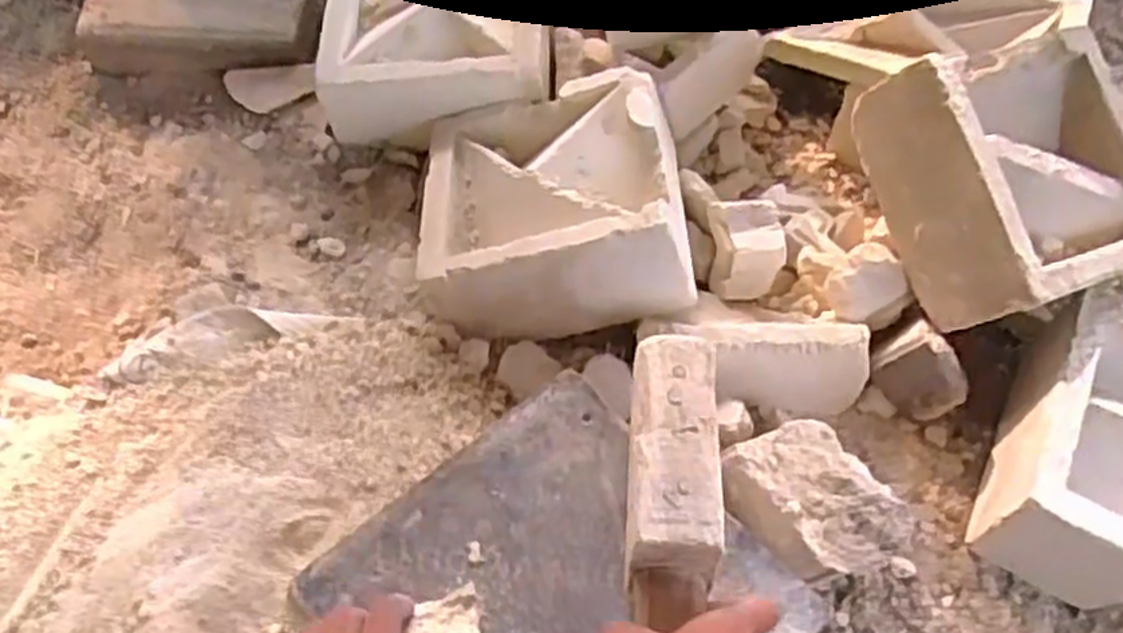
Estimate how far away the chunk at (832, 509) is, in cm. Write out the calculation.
Opposite edges: (769, 431), (910, 574)
Real size ~ 13.4 cm
Size in pixels = sqrt((910 - 769)**2 + (574 - 431)**2) = 201 px
Focal length ~ 930 px
Distance from the camera = focal length * real size / size in pixels = 930 * 13.4 / 201 = 62.0 cm
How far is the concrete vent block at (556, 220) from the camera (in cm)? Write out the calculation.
Opposite edges: (420, 206), (684, 206)
Real size ~ 22.5 cm
Size in pixels = 684 - 420 = 264 px
Distance from the camera = focal length * real size / size in pixels = 930 * 22.5 / 264 = 79.3 cm
